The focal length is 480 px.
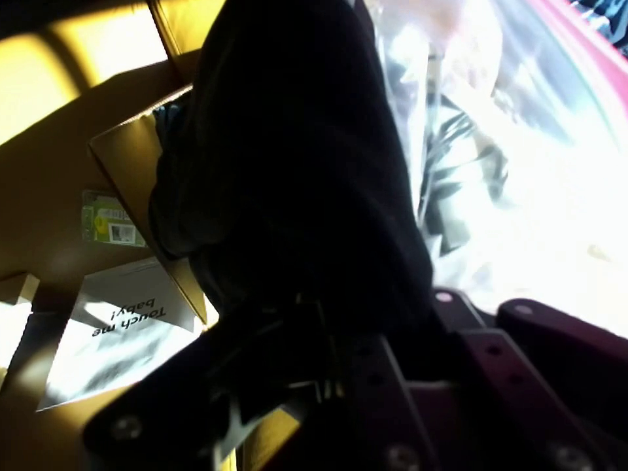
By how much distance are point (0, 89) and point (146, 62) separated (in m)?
0.247

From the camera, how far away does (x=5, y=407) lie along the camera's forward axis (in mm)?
721

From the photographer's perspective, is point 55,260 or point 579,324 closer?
point 579,324

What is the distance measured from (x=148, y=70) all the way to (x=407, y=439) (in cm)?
82.4

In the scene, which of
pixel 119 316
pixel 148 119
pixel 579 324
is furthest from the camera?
pixel 119 316

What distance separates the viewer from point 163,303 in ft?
2.484

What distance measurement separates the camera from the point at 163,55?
78.7 cm

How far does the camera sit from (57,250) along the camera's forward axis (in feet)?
2.798

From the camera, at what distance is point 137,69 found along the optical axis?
77.9 centimetres

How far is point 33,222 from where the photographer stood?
836 mm

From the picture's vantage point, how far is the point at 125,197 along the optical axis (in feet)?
1.929

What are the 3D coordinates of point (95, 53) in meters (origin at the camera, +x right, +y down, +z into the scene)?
(-0.357, -0.297, 0.765)

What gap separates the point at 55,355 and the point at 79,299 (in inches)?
4.12

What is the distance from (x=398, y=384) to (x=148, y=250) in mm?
836

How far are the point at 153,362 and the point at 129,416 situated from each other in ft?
2.026

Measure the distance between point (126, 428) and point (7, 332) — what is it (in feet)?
2.886

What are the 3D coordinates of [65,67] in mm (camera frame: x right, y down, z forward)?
(-408, -275, 764)

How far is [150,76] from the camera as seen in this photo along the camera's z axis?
0.785 meters

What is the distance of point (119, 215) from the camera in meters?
0.818

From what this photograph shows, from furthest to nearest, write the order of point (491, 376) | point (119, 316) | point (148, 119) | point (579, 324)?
point (119, 316) > point (148, 119) > point (579, 324) > point (491, 376)

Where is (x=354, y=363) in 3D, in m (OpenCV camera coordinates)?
(0.008, 0.025, 0.095)

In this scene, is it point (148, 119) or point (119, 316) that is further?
point (119, 316)

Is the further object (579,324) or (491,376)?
(579,324)
